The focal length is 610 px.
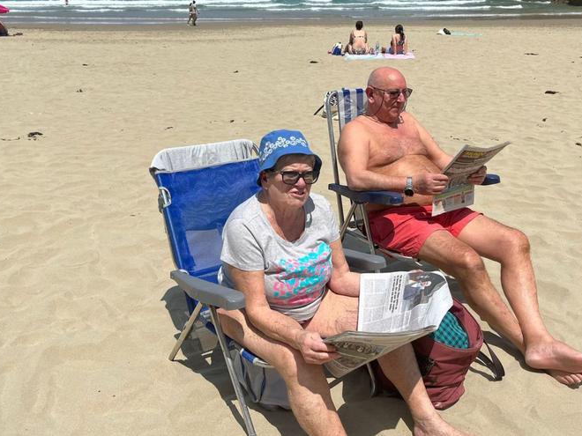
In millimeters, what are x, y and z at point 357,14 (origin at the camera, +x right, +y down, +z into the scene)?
(3257, -10001, 30007)

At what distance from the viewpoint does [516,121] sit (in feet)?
25.5

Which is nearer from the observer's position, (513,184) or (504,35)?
(513,184)

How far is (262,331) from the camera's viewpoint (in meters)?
2.46

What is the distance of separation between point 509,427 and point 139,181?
3.99 m

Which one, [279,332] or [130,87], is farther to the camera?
[130,87]

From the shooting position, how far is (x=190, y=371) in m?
3.02

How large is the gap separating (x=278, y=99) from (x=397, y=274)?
6.97m

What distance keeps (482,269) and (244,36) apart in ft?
56.9

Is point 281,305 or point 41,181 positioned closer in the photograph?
point 281,305

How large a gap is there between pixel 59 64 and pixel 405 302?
11.5 meters

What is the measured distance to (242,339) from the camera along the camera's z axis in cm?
253

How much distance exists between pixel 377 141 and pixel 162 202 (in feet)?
4.51

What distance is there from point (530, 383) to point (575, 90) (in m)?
7.85

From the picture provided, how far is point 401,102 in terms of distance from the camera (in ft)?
12.1

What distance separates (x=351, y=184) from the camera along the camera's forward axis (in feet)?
11.6

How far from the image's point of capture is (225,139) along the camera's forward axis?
22.8 feet

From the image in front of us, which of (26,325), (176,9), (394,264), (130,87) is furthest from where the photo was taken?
(176,9)

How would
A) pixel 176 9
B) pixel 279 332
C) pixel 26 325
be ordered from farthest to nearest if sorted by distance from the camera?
pixel 176 9 → pixel 26 325 → pixel 279 332

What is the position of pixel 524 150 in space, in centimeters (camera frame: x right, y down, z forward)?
(248, -72, 660)

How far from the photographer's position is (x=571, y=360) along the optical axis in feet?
9.44

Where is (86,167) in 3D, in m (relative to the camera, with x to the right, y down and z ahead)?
(-2.02, -0.50, 5.93)

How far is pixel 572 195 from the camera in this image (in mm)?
5270
